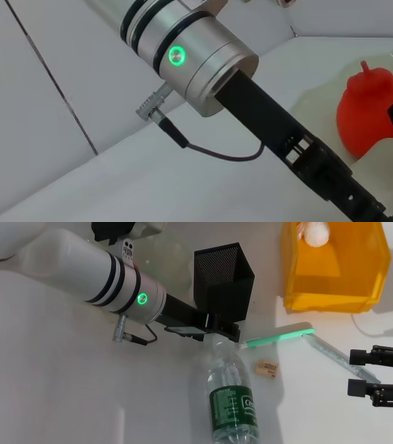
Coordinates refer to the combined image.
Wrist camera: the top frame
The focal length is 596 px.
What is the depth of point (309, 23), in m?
0.998
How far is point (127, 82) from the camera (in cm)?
95.8
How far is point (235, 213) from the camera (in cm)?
57.2
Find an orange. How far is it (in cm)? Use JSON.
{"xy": [373, 112], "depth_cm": 52.1}
